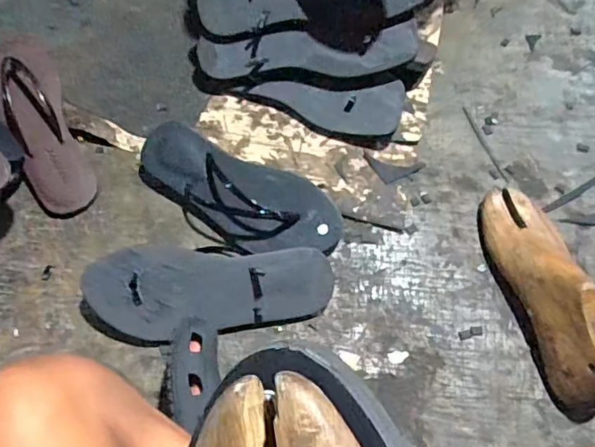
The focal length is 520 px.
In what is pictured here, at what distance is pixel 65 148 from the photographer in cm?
64.0

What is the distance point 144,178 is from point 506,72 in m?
0.502

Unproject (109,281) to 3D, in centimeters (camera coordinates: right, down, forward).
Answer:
(-19.6, 6.1, 53.1)

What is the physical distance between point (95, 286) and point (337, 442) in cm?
44.3

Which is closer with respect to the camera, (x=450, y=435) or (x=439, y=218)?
(x=450, y=435)

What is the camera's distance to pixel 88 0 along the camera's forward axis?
76.7 centimetres

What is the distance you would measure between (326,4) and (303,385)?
551 mm

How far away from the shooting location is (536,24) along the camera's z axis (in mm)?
757

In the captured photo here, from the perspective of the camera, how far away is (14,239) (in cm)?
60.8

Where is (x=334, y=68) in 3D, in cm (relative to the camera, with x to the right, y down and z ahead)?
(4.5, -19.1, 64.5)

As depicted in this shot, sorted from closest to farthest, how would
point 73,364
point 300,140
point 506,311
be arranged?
1. point 73,364
2. point 506,311
3. point 300,140

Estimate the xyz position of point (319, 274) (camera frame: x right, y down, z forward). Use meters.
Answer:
(0.024, 0.056, 0.561)

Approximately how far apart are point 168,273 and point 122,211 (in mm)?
135

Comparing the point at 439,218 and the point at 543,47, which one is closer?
the point at 439,218

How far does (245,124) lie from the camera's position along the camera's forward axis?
0.658 m

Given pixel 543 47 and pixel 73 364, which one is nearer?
pixel 73 364

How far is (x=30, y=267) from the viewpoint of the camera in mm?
594

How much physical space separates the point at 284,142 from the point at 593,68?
17.05 inches

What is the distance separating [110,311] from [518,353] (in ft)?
1.418

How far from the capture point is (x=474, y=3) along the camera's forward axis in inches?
30.40

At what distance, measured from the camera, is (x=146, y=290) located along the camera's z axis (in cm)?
53.8

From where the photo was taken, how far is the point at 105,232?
62.0 centimetres

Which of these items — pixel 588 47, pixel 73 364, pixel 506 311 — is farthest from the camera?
pixel 588 47
